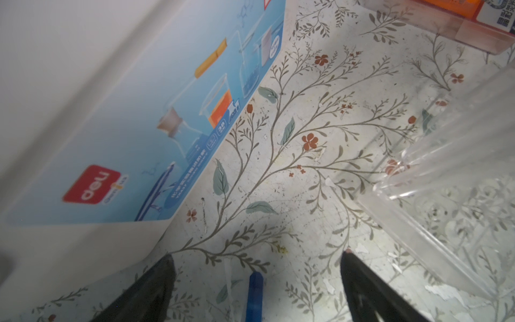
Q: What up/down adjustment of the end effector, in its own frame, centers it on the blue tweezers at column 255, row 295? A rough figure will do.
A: down 6 cm
